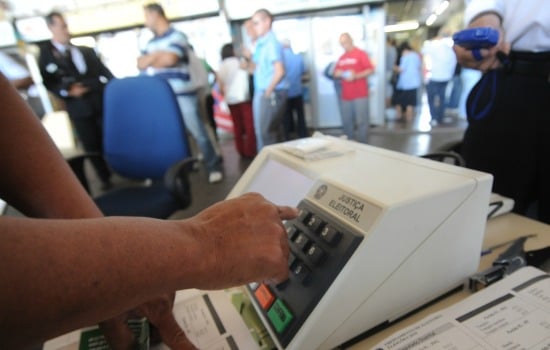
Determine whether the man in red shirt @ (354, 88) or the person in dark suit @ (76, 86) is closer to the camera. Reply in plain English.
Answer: It looks like the person in dark suit is nearer.
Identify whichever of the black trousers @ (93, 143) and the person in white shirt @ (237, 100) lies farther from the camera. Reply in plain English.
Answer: I think the person in white shirt.
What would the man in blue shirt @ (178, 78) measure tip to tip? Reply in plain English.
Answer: I make the man in blue shirt @ (178, 78) about 6.0 feet.
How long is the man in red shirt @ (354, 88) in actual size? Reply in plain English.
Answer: I'd guess 4.8 feet.
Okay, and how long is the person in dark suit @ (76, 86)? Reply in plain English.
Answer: Looks like 6.0 feet.
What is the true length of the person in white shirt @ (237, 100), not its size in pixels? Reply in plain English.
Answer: It measures roughly 5.1 feet.
